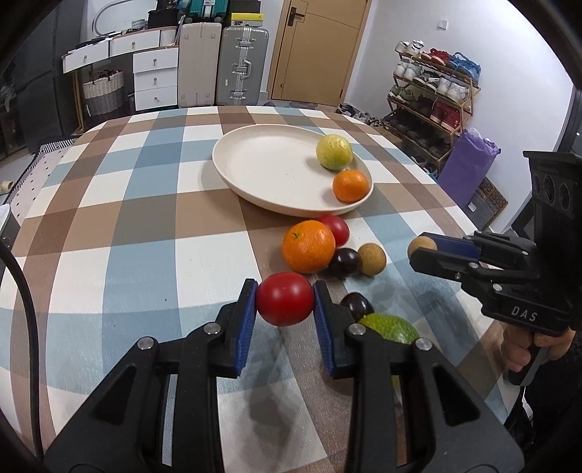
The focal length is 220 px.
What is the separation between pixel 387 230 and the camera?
242 mm

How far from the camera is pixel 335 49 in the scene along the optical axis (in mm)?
2006

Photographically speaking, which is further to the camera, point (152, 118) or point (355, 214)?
point (152, 118)

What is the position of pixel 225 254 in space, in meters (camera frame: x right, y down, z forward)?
(-0.050, 0.022, 0.184)

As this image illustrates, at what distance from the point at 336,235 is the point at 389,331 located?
97 millimetres

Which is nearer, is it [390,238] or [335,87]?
[390,238]

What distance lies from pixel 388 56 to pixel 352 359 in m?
2.846

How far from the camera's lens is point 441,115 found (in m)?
1.140

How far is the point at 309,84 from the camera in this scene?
90.93 inches

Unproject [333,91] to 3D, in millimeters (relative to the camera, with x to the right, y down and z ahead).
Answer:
(629, -1785, 2469)

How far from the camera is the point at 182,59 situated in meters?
1.206

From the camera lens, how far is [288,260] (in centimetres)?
17.0

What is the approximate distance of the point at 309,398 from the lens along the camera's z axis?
0.378 feet

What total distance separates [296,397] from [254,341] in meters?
0.049

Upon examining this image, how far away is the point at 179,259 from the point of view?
0.172 meters

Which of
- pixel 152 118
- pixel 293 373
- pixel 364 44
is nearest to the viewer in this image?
pixel 293 373

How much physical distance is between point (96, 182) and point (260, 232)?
0.239m
